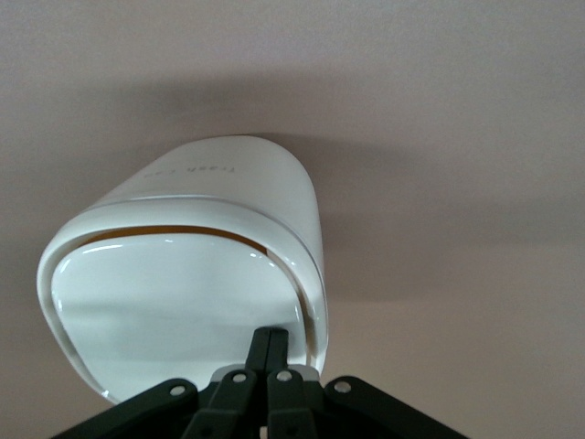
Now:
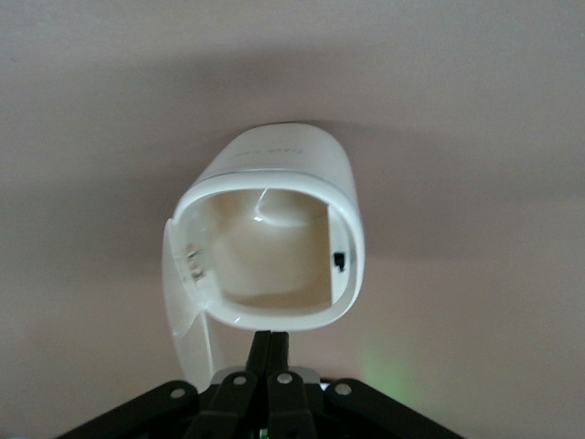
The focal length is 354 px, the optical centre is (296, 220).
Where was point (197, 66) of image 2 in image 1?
[114, 61]
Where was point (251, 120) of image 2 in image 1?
[188, 132]
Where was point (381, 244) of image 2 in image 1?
[357, 287]
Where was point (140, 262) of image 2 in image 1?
hidden
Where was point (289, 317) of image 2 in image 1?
hidden
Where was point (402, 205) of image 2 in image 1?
[382, 239]
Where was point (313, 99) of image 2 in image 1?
[264, 105]
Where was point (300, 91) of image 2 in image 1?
[247, 95]
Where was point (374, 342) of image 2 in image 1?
hidden
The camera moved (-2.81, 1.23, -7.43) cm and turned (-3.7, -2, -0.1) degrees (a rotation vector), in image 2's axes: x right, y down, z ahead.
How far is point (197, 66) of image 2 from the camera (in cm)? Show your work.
Match in image 1: (114, 61)
Lens distortion: small
With the camera's turn undone = (114, 61) rotated by (3.7, 2, 0.1) degrees = (124, 35)
Disparity in x = 124 - 197 = -73 px
Pixels from centre = 124 - 296 = -172 px
Depth = (focal length × move right - pixels from centre × move ahead) / disparity = (354 × (-2.81) - (-172) × (-7.43)) / (-73) = (-994.74 - 1277.96) / (-73) = -2272.7 / (-73) = 31.1 cm
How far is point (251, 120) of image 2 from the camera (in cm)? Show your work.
Match in image 1: (188, 132)
Lens distortion: small
With the camera's turn undone = (188, 132) rotated by (3.7, 2, 0.1) degrees = (200, 108)
Disparity in x = 200 - 251 = -51 px
Pixels from centre = 200 - 296 = -96 px
Depth = (focal length × move right - pixels from centre × move ahead) / disparity = (354 × (-2.81) - (-96) × (-7.43)) / (-51) = (-994.74 - 713.28) / (-51) = -1708.02 / (-51) = 33.5 cm
